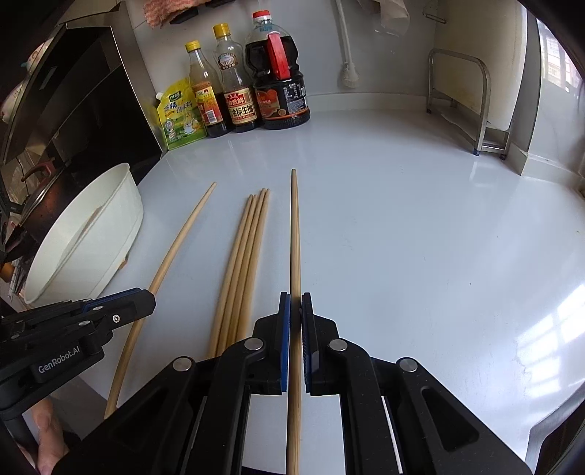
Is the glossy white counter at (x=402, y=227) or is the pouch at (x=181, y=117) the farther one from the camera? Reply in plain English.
Between the glossy white counter at (x=402, y=227) and the pouch at (x=181, y=117), the object deeper in the scene is the pouch.
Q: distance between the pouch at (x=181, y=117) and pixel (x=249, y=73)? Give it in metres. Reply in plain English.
The segment joining the pouch at (x=181, y=117) and pixel (x=249, y=73) has a length of 0.219 metres.
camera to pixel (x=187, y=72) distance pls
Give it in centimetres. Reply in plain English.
The estimated depth of pixel (x=187, y=72) from the camera is 37.3 centimetres.
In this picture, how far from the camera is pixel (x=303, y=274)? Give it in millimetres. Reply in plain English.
Pixel (x=303, y=274) lies at roughly 185 millimetres from the camera.
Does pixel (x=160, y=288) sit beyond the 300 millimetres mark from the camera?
Nope.
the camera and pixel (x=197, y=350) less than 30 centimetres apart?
Yep.
